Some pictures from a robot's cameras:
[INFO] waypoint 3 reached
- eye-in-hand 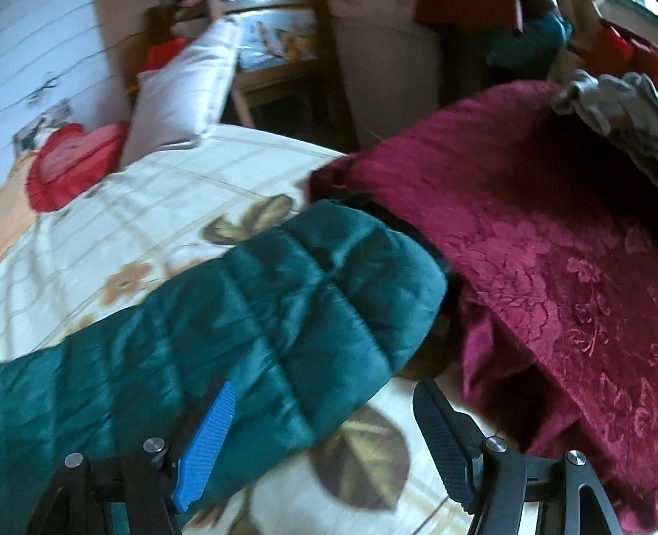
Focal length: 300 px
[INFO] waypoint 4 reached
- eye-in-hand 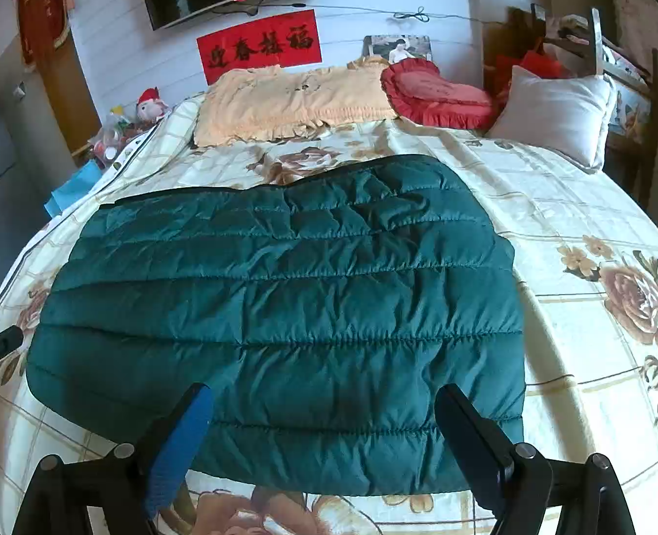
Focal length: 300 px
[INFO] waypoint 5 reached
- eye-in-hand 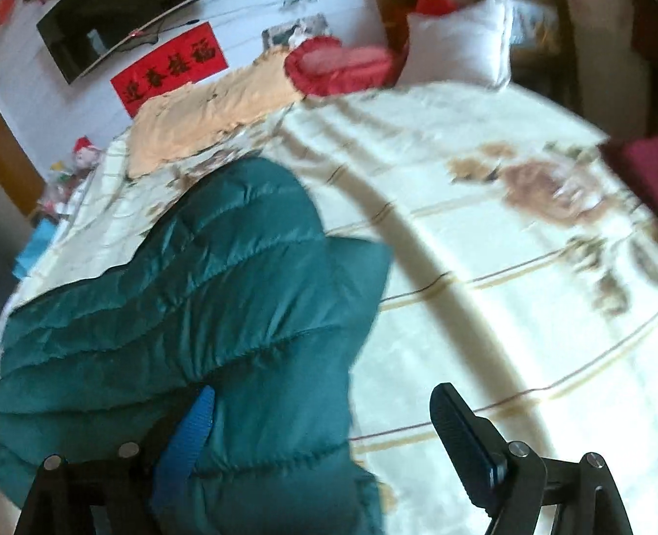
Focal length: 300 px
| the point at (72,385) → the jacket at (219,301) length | 0.135 m |
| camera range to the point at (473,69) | 0.526 m |
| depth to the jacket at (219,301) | 0.131 m |
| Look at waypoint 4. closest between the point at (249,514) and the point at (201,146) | the point at (249,514) |
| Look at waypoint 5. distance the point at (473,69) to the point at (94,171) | 1.286 m |
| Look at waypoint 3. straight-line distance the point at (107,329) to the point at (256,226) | 0.146 m |
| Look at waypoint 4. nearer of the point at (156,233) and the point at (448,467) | the point at (448,467) |
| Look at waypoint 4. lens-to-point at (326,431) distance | 0.131 m |
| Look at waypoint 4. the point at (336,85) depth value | 0.852 m |
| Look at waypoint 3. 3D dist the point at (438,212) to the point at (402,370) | 0.121 m |
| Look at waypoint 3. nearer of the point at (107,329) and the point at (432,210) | the point at (107,329) |
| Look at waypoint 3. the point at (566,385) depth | 0.111 m |
